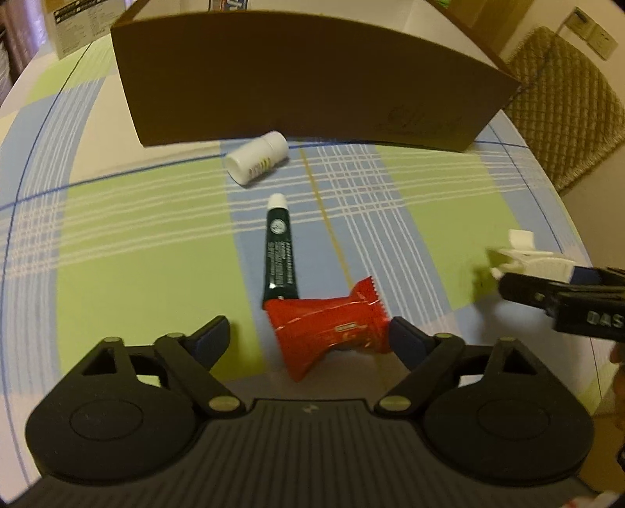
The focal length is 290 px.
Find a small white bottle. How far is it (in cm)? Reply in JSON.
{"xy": [252, 159], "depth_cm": 20.7}
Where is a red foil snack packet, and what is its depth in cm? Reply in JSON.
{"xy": [307, 327], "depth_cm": 16.6}
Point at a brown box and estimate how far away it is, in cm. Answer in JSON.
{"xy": [209, 74], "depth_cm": 16.8}
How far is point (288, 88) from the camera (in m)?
0.19
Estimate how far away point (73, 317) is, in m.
0.15
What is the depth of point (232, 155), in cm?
20.4
